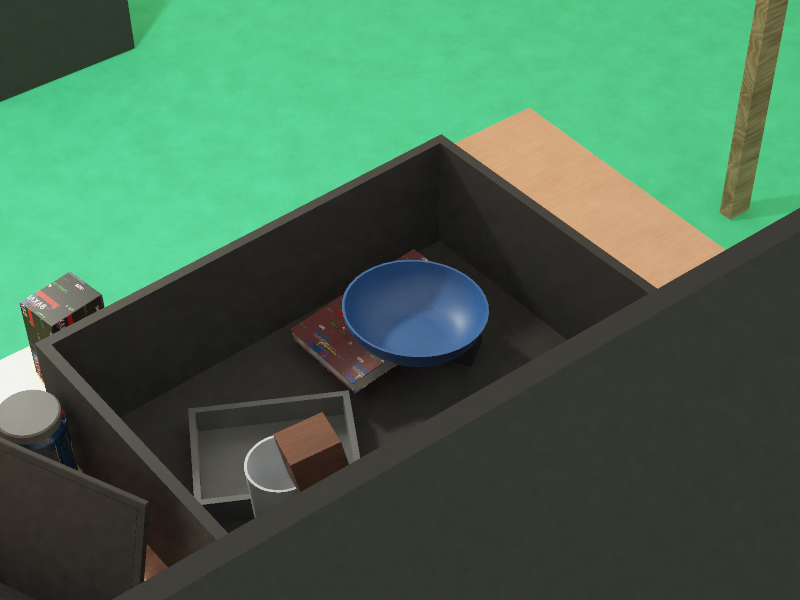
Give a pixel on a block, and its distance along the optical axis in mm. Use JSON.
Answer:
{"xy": [310, 451], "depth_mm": 1603}

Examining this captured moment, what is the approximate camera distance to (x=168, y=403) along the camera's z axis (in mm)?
1900

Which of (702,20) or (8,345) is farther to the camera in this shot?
(702,20)

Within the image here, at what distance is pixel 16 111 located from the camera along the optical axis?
350.9 cm

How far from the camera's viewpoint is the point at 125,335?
181.0 cm

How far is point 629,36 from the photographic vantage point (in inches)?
145.91

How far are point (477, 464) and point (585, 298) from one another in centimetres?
78.1

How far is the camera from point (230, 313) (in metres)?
1.912

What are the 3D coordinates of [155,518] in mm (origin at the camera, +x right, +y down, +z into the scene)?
(-264, 236, 1674)

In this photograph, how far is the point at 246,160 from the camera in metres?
3.371

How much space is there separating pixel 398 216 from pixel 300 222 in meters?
0.172

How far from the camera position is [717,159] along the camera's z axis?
11.022 ft

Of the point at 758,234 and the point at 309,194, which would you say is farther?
the point at 309,194

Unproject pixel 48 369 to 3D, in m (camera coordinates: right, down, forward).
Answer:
(-0.395, 0.078, 1.744)

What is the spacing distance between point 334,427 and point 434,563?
0.685m

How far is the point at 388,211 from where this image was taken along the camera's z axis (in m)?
2.008

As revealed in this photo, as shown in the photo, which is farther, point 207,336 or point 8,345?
point 8,345

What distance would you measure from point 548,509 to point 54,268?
2050mm
